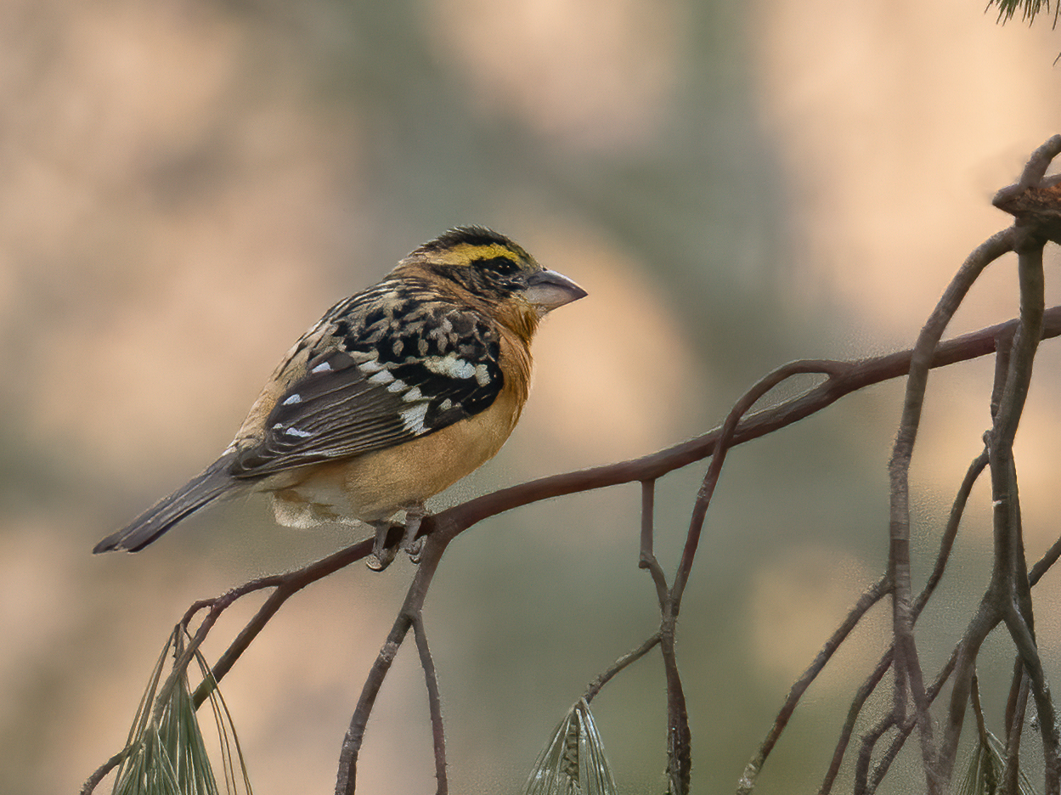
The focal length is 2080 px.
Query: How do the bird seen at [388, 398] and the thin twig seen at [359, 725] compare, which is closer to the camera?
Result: the thin twig
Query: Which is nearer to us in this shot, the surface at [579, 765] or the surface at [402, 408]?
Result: the surface at [579, 765]
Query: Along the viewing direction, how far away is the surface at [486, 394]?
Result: about 69.7 centimetres
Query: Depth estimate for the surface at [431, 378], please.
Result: about 68.5 centimetres
